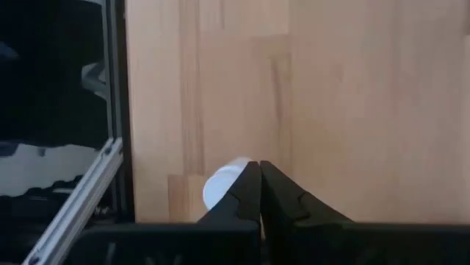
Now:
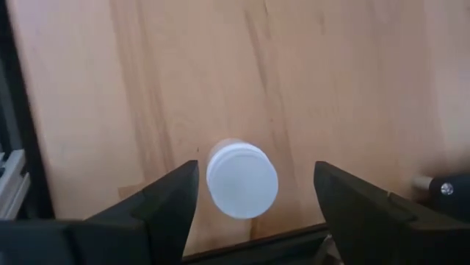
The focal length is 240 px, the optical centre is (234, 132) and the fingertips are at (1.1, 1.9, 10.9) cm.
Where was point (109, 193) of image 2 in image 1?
[163, 177]
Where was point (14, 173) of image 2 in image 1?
[116, 151]
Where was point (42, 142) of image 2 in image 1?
[132, 136]
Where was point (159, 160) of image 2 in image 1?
[195, 162]
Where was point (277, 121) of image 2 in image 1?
[284, 148]
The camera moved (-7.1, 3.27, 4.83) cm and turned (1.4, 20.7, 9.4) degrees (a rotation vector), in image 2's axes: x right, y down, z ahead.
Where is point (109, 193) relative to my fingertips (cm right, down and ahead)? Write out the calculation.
In image 1: (163, 177)
Lens distortion: small
Corrected for the turn = (163, 177) rotated by (-1.4, -20.7, -9.4) degrees = (63, 214)
Disparity in x = 63 - 109 = -46 px
Pixels from centre = 63 - 234 = -171 px
Depth = (focal length · move right - pixels from centre · move ahead) / disparity = (240 · (-7.1) - (-171) · 4.83) / (-46) = (-1704 - (-825.93)) / (-46) = -878.07 / (-46) = 19.1 cm
Right of the camera = (x - centre x) · depth / focal length = (109 - 234) · 19.1 / 240 = -9.9 cm
Down from the camera = (y - centre y) · depth / focal length = (193 - 132) · 19.1 / 240 = 4.9 cm
From the fingertips = (right, down, depth) - fingertips = (-9.9, 4.9, 19.1) - (1.1, 1.9, 10.9) = (-11.0, 3.0, 8.2) cm
Between the fingers? no
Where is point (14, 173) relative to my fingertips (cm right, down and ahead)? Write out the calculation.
In image 1: (116, 151)
Lens distortion: small
Corrected for the turn = (116, 151) rotated by (-1.4, -20.7, -9.4) degrees = (-15, 197)
Disparity in x = -15 - 14 = -29 px
Pixels from centre = -15 - 234 = -249 px
Depth = (focal length · move right - pixels from centre · move ahead) / disparity = (240 · (-7.1) - (-249) · 4.83) / (-29) = (-1704 - (-1202.67)) / (-29) = -501.33 / (-29) = 17.3 cm
Right of the camera ≈ -16.1 cm
Down from the camera ≈ 3.0 cm
From the fingertips = (right, down, depth) - fingertips = (-16.1, 3.0, 17.3) - (1.1, 1.9, 10.9) = (-17.2, 1.1, 6.4) cm
Between the fingers? no
